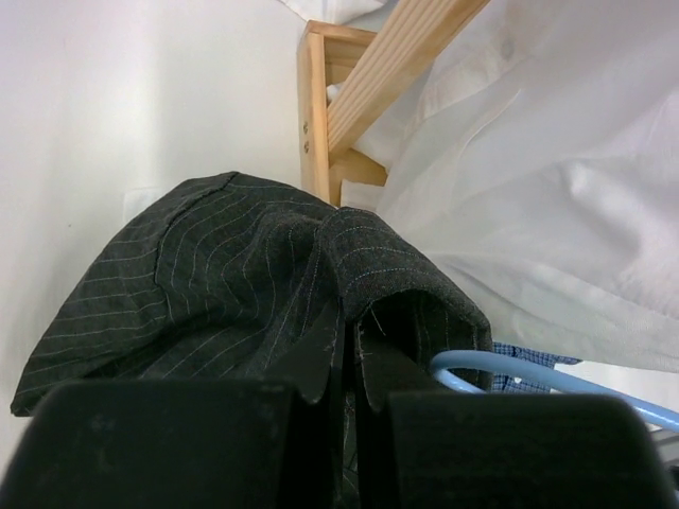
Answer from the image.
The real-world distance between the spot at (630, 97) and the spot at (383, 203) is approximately 10.2 inches.
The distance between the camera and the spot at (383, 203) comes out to 15.7 inches.
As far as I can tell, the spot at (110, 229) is 14.9 inches from the camera.
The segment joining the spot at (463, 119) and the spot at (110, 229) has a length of 12.7 inches.
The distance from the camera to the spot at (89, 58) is 15.5 inches.
